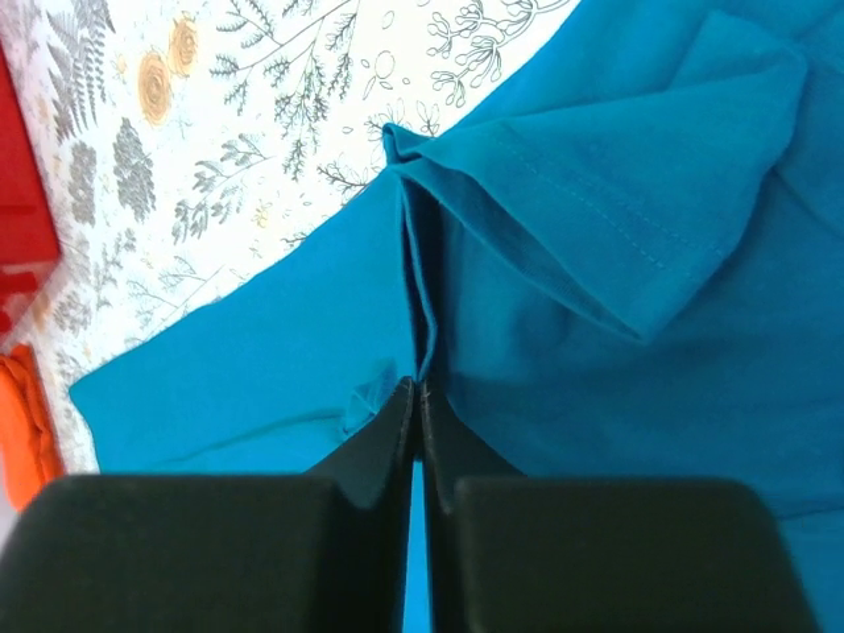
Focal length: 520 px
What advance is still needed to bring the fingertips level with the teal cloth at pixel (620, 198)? 1.0 cm
